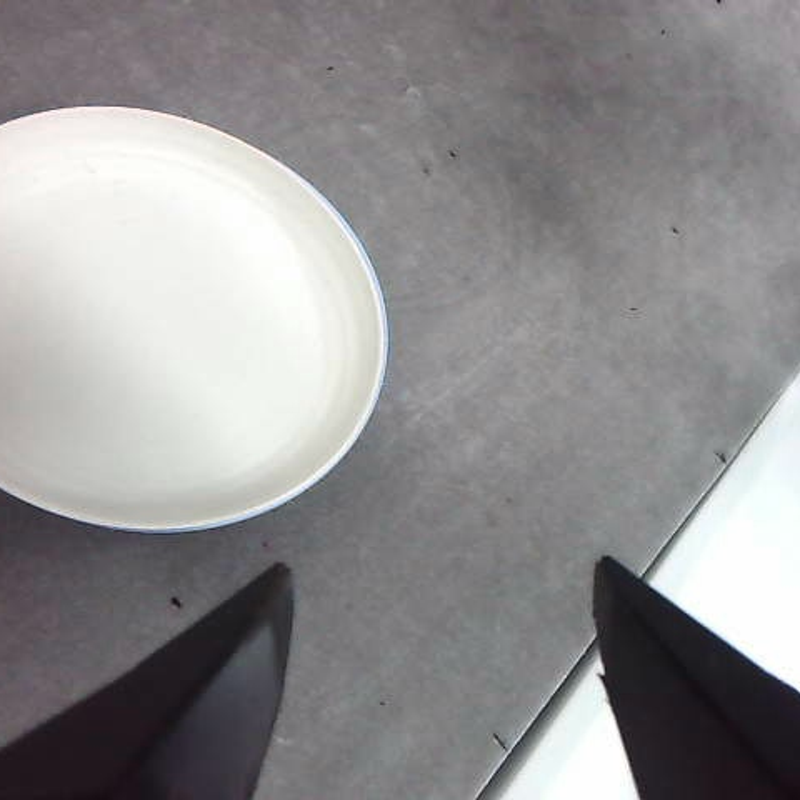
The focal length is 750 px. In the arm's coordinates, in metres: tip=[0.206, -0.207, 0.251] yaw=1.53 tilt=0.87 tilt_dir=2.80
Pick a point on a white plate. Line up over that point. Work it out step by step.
White plate: at (135, 319)
Where the gripper would land: (265, 704)
Error right in the picture: about -0.077 m
Error up in the picture: about 0.157 m
Picture right, in the arm's axes = (cos(yaw), sin(yaw)) = (cos(1.53), sin(1.53)) = (0.041, 0.999)
Picture up, in the arm's axes = (-sin(yaw), cos(yaw)) = (-0.999, 0.041)
Move = error right * picture right + error up * picture up = -0.077 * (0.041, 0.999) + 0.157 * (-0.999, 0.041) = (-0.160, -0.070) m
New position = tip + move = (0.206, -0.207) + (-0.160, -0.070) = (0.046, -0.277) m
Distance to move = sqrt((-0.160)^2 + (-0.070)^2) = 0.175 m
Lined up before the move (within 0.02 m)? 0.175 >= 0.02, so no
